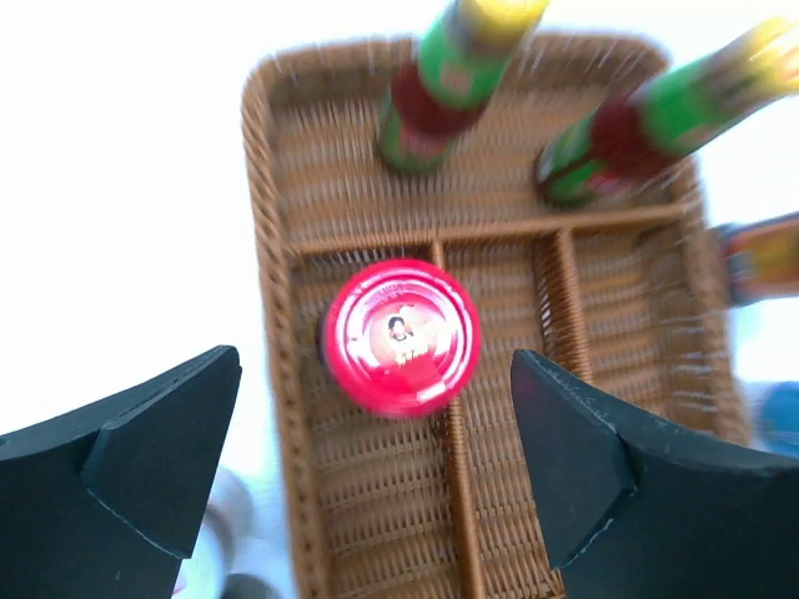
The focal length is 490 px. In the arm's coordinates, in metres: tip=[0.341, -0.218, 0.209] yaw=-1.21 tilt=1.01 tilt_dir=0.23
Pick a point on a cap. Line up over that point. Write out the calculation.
Cap: at (401, 327)
Spot straight below the gripper: (352, 359)
Gap right in the picture ~ 0.021 m
Gap up in the picture ~ 0.012 m
Picture right, in the arm's axes = (cos(yaw), sin(yaw)) = (cos(-1.21), sin(-1.21)) = (0.353, -0.936)
Picture up, in the arm's axes = (-sin(yaw), cos(yaw)) = (0.936, 0.353)
Move = gap right * picture right + gap up * picture up = 0.021 * (0.353, -0.936) + 0.012 * (0.936, 0.353) = (0.019, -0.015) m
Goal = tip + move = (0.341, -0.218) + (0.019, -0.015) = (0.360, -0.233) m
Distance to move = sqrt(0.019**2 + (-0.015)**2) = 0.024 m
Already lined up (within 0.02 m)? 0.024 >= 0.02, so no
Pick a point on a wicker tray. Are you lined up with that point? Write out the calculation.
Wicker tray: at (417, 508)
Spot straight below the gripper: (352, 359)
Gap right in the picture ~ 0.062 m
Gap up in the picture ~ -0.101 m
Picture right, in the arm's axes = (cos(yaw), sin(yaw)) = (cos(-1.21), sin(-1.21)) = (0.353, -0.936)
Picture up, in the arm's axes = (-sin(yaw), cos(yaw)) = (0.936, 0.353)
Move = gap right * picture right + gap up * picture up = 0.062 * (0.353, -0.936) + (-0.101) * (0.936, 0.353) = (-0.073, -0.094) m
Goal = tip + move = (0.341, -0.218) + (-0.073, -0.094) = (0.268, -0.312) m
Distance to move = sqrt((-0.073)**2 + (-0.094)**2) = 0.119 m
Lined up (within 0.02 m)? 0.119 >= 0.02, so no
